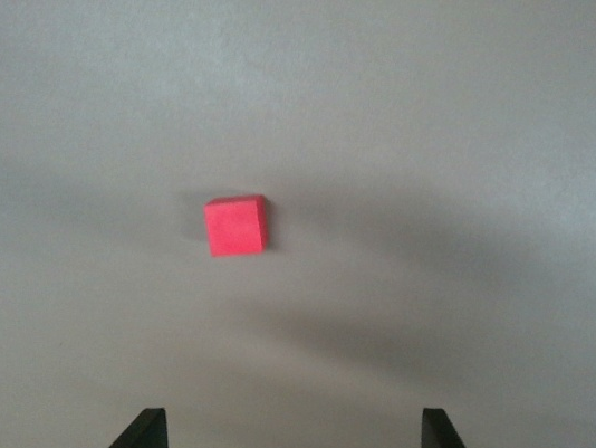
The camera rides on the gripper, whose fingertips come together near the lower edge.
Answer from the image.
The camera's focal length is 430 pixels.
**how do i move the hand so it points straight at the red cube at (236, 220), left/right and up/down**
Left by 46 millimeters, up by 85 millimeters.

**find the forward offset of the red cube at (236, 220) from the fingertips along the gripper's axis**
124 millimeters.

